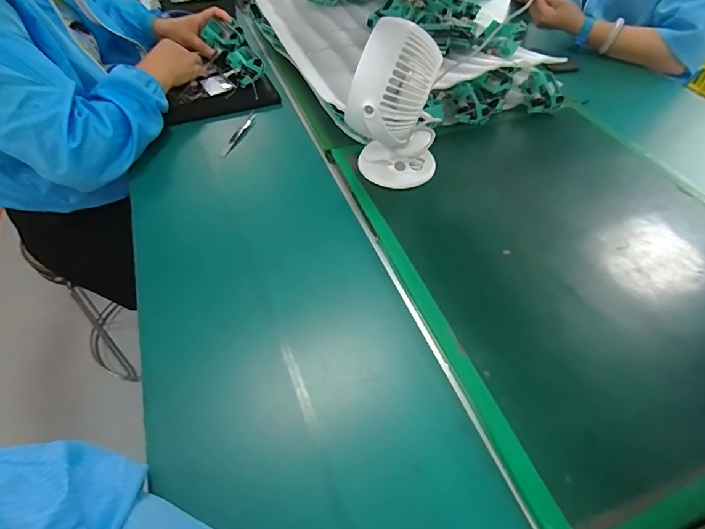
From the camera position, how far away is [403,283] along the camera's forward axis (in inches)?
19.33

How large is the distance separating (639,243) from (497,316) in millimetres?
247

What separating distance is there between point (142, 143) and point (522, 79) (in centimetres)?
66.1

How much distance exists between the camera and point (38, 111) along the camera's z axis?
506mm

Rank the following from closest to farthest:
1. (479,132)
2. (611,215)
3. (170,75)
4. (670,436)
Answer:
1. (670,436)
2. (611,215)
3. (170,75)
4. (479,132)

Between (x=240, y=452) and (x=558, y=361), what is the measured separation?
0.33 m

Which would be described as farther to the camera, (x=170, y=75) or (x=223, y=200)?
(x=170, y=75)

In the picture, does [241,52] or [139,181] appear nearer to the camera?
[139,181]

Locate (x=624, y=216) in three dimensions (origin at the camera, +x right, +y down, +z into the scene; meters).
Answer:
(0.391, -0.069, 0.590)

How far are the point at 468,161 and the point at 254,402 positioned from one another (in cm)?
51.4

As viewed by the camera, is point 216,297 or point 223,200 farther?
point 223,200

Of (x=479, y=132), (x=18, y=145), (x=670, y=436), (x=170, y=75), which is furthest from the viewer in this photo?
(x=479, y=132)

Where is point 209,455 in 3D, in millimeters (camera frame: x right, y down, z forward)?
(-135, 180, 383)

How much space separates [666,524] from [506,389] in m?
0.15

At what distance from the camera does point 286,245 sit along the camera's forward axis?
0.53 meters

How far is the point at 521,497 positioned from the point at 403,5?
2.524 ft

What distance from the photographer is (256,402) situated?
410 millimetres

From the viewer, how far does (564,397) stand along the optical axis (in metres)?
0.40

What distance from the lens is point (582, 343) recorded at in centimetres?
44.3

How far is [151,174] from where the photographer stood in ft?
2.04

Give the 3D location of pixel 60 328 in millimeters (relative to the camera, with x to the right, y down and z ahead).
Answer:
(-847, 185, 1174)

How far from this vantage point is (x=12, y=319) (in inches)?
46.67

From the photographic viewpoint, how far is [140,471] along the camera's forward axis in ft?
1.11
